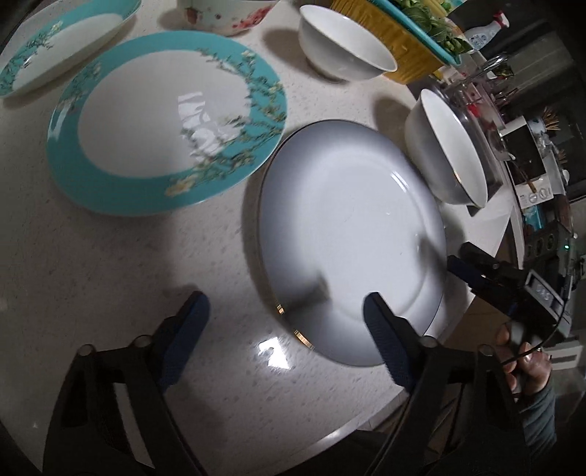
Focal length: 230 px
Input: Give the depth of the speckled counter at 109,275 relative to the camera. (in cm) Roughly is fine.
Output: About 10 cm
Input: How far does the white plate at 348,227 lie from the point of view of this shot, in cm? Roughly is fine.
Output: About 16 cm
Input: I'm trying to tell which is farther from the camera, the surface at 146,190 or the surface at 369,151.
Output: The surface at 369,151
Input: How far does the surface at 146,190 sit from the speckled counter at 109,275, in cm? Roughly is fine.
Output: About 5 cm
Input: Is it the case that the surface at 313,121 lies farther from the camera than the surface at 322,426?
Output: Yes
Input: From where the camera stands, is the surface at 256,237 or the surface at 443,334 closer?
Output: The surface at 256,237
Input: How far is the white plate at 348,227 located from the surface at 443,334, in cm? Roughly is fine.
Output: About 18 cm
